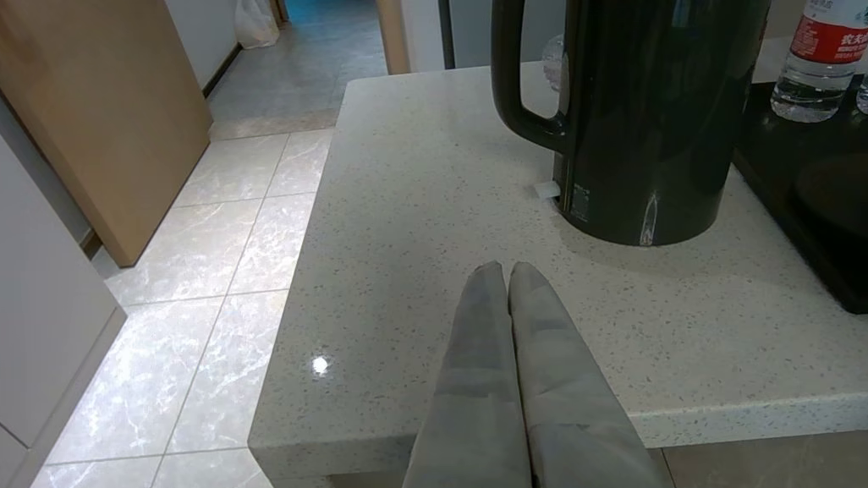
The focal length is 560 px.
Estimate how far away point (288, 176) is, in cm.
241.9
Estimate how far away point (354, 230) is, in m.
0.486
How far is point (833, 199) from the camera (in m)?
0.443
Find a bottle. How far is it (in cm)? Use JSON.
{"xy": [836, 26], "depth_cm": 51.0}
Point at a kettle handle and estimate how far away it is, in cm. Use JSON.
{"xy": [542, 129], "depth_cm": 42.1}
